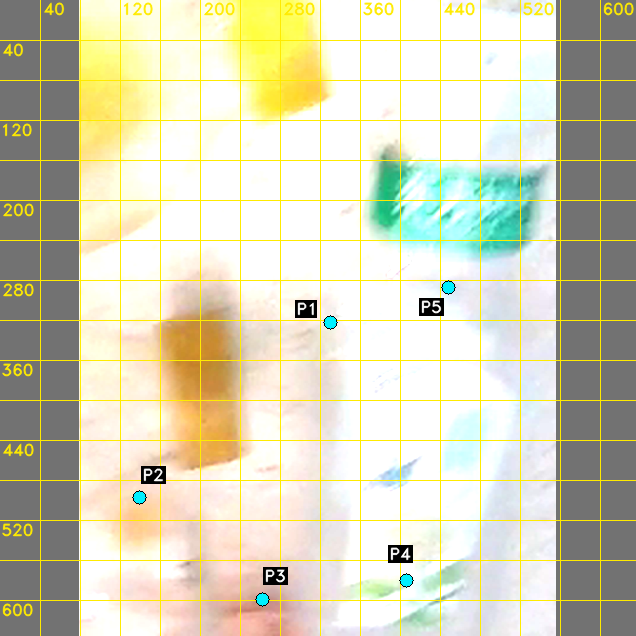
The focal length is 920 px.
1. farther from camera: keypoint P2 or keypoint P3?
keypoint P3
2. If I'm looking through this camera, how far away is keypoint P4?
approx. 237 mm
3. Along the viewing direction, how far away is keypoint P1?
approx. 270 mm
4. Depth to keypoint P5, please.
approx. 214 mm
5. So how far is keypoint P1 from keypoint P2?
approx. 76 mm
